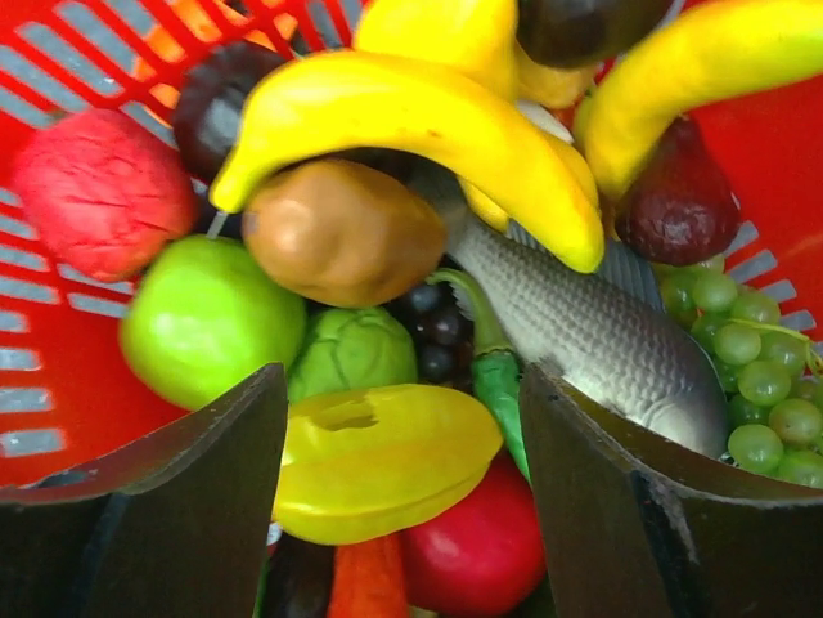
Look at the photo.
Q1. What is the remaining forward travel for the fingers to reach the yellow toy banana near (738,48)?
(a) 157 millimeters (b) 82 millimeters
A1. b

Q2. Tell me the sideways distance I'd have to cover to line up with the yellow toy banana near (738,48).
(a) left 99 millimeters (b) right 99 millimeters
A2. b

